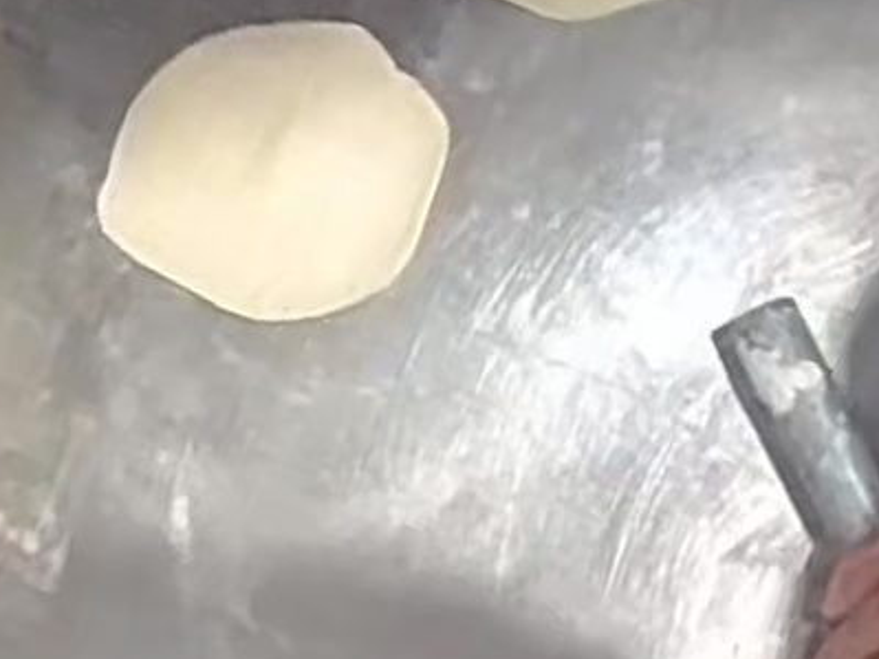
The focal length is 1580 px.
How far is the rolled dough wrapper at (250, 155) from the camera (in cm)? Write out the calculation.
Endpoints: (105, 173), (445, 173)
Actual size ≈ 12.5 cm
Size in the image = 445 − 105 = 340 px
Distance from the camera = focal length × actual size ÷ size in the image = 1580 × 12.5 ÷ 340 = 58.1 cm
